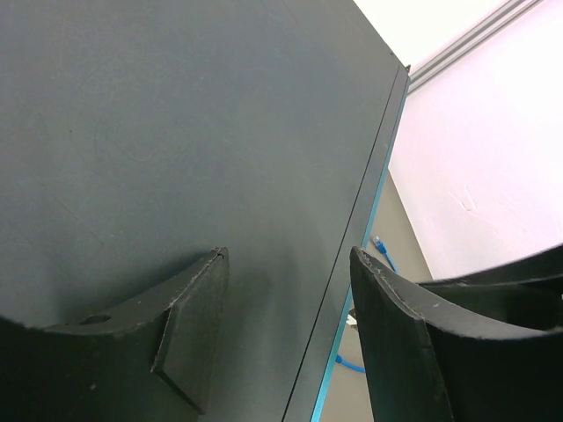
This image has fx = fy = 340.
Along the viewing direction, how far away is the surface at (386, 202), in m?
0.826
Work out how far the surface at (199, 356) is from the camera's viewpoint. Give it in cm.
10.4
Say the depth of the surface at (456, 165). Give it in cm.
81.4
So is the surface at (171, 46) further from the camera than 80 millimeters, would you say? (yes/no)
Yes.
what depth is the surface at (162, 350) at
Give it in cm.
7.5
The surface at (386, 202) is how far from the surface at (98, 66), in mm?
755
